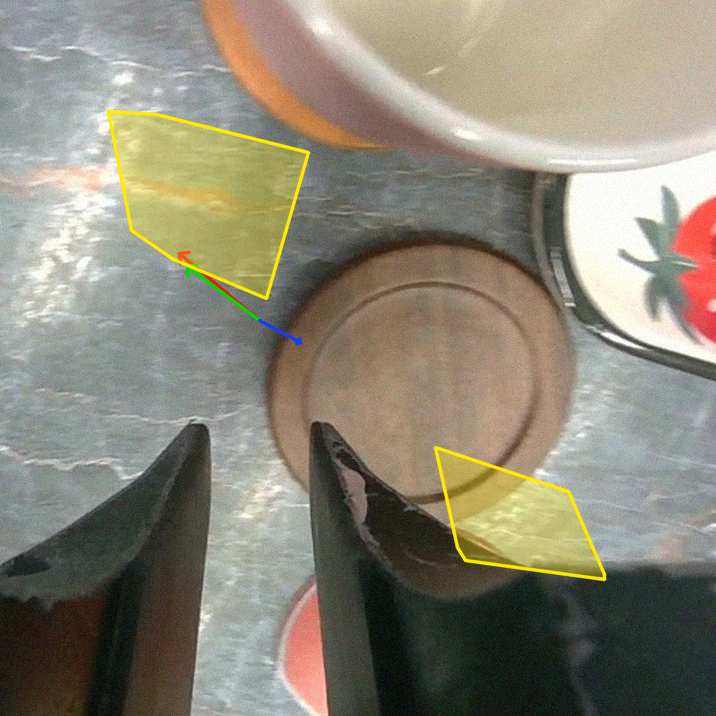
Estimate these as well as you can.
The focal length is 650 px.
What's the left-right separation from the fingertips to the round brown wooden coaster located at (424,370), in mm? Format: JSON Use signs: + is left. {"left_mm": -49}
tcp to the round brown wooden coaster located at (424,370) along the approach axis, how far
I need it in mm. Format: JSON {"value_mm": 38}
